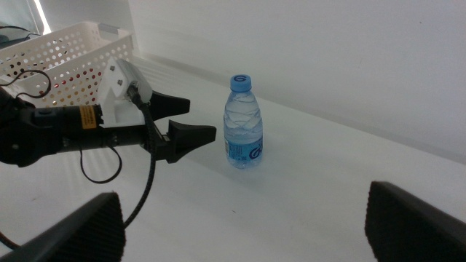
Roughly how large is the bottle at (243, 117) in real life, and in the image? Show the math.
Real size ≈ 16.2 cm
Edges: (243, 74), (243, 167)
Size in the image = 167 − 74 = 93 px
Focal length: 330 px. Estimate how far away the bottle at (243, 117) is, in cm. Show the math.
Depth = focal length × real size / size in the image = 330 × 16.2 / 93 = 57.5 cm
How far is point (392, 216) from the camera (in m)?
0.101
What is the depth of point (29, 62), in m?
0.742
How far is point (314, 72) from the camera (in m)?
0.684
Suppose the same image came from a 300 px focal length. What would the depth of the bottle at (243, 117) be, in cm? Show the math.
Depth = focal length × real size / size in the image = 300 × 16.2 / 93 = 52.3 cm
